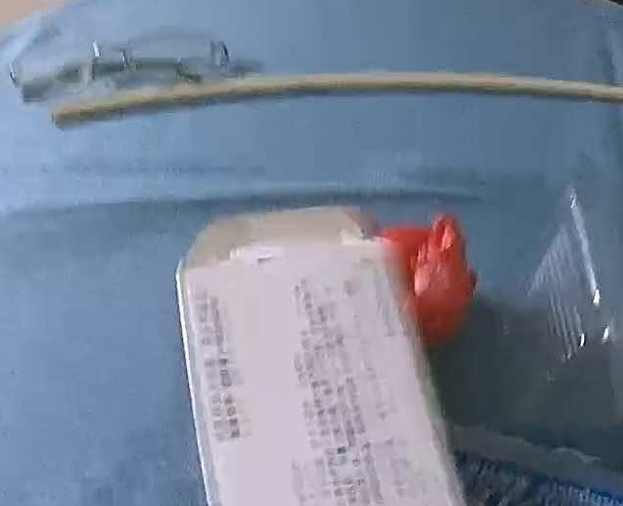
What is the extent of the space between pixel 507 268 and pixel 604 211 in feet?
0.244

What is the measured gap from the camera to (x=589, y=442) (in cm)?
17.7

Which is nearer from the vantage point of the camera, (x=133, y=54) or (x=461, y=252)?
(x=461, y=252)

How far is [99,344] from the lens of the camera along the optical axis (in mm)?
199

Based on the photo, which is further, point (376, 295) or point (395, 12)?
point (395, 12)

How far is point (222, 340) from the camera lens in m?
0.115

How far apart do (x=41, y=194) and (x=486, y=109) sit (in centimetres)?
23.3

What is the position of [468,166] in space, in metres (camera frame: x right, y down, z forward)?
(0.074, -0.043, 0.280)

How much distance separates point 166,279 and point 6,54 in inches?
10.58

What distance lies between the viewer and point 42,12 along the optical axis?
1.384ft

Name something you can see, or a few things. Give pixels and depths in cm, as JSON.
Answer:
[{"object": "white printed box", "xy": [342, 478], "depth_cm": 10.0}]

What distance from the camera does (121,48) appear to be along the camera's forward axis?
0.349 m

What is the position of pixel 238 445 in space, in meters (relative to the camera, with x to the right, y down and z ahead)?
(-0.013, 0.034, 0.103)

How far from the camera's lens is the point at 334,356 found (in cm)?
11.3

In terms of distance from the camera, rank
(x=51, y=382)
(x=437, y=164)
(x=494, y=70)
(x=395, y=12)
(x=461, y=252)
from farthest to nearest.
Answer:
(x=395, y=12) > (x=494, y=70) > (x=437, y=164) > (x=51, y=382) > (x=461, y=252)

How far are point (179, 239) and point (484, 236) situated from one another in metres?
0.124

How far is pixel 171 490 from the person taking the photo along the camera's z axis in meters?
0.163

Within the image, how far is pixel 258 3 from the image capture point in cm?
41.5
